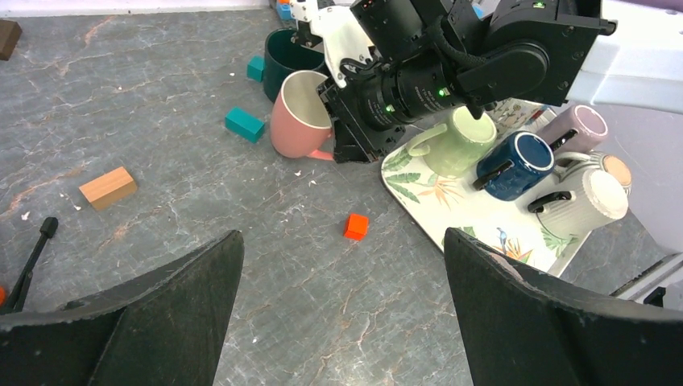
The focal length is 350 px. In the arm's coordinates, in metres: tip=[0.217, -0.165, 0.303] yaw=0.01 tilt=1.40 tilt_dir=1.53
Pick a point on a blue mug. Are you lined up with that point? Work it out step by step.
Blue mug: pixel (518, 164)
Spot straight below the gripper: (275, 333)
Error right in the image ≈ 0.325 m
Error up in the image ≈ 0.231 m
Image right, in the arm's axes = (cos(yaw), sin(yaw)) = (cos(0.01), sin(0.01)) = (1.000, 0.010)
Image up, in the arm's axes = (-sin(yaw), cos(yaw)) = (-0.010, 1.000)
Move = error right · image right + error up · image up = 0.325 · (1.000, 0.010) + 0.231 · (-0.010, 1.000) = (0.323, 0.234) m
Target = tip + move = (0.217, -0.165) + (0.323, 0.234) = (0.540, 0.069) m
Distance to move = √(0.323² + 0.234²) = 0.399 m
Lined up (within 0.02 m)? 0.399 ≥ 0.02, so no
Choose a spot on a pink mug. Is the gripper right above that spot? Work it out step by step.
Pink mug: pixel (297, 98)
Spot straight below the gripper: (275, 333)
Error right in the image ≈ -0.005 m (measured parallel to the ground, though from here the point appears right of the landing spot)
Error up in the image ≈ 0.275 m
Image right, in the arm's axes = (cos(yaw), sin(yaw)) = (cos(0.01), sin(0.01)) = (1.000, 0.010)
Image up, in the arm's axes = (-sin(yaw), cos(yaw)) = (-0.010, 1.000)
Move = error right · image right + error up · image up = -0.005 · (1.000, 0.010) + 0.275 · (-0.010, 1.000) = (-0.008, 0.275) m
Target = tip + move = (0.217, -0.165) + (-0.008, 0.275) = (0.209, 0.110) m
Distance to move = √((-0.008)² + 0.275²) = 0.275 m
Lined up (within 0.02 m)? 0.275 ≥ 0.02, so no
